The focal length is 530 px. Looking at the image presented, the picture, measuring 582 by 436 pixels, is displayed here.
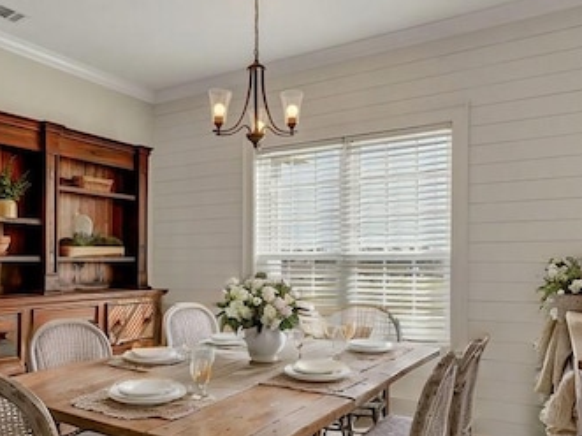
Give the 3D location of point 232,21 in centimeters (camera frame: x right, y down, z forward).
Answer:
(-42, -137, 387)

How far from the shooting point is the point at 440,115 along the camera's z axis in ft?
13.0

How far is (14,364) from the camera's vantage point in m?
3.39

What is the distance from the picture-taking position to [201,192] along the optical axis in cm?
501

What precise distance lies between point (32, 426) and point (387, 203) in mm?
3315

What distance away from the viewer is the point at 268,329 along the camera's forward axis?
2402 millimetres

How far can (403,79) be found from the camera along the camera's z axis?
4138 millimetres

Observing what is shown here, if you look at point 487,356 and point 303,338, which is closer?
point 303,338

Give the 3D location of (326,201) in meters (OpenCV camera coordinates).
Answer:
(0.28, -0.13, 4.46)

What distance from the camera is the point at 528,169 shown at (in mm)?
3645

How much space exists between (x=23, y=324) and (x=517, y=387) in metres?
3.39

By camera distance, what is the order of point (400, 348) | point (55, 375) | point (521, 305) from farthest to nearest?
1. point (521, 305)
2. point (400, 348)
3. point (55, 375)

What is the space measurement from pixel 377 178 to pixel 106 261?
246 cm

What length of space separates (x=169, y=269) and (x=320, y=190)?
5.74 ft

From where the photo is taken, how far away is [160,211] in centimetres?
525

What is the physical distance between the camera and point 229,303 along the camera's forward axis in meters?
2.34

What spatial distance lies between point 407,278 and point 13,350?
2869mm

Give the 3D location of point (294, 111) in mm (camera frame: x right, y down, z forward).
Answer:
(11, -583, 3030)

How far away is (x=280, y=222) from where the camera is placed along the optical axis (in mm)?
4665

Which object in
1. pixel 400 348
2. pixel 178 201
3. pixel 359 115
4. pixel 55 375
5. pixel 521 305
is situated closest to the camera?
pixel 55 375

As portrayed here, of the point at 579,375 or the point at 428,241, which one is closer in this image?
the point at 579,375

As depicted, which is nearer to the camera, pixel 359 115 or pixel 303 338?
pixel 303 338

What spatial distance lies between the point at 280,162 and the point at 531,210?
2045 millimetres
